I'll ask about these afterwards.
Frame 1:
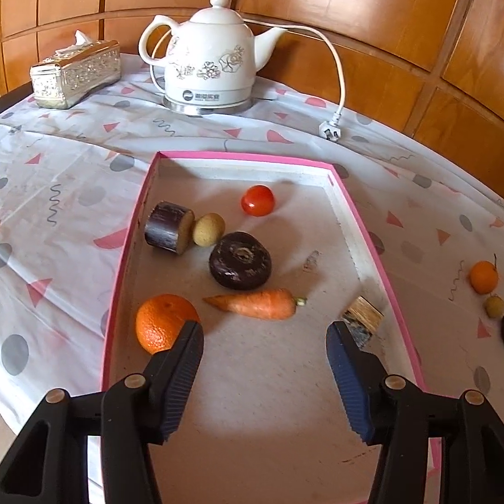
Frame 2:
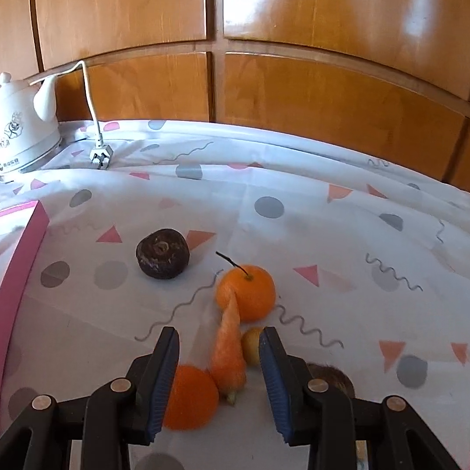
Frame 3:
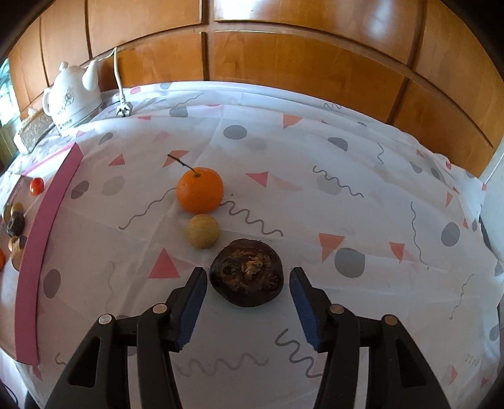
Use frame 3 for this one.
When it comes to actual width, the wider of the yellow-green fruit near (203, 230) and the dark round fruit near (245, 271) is the dark round fruit.
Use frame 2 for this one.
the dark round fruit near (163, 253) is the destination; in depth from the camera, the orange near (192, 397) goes farther
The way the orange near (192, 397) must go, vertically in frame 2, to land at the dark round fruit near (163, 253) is up.
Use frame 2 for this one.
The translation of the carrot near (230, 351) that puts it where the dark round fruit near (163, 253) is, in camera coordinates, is 5 centimeters left, 6 centimeters up and 5 centimeters forward.
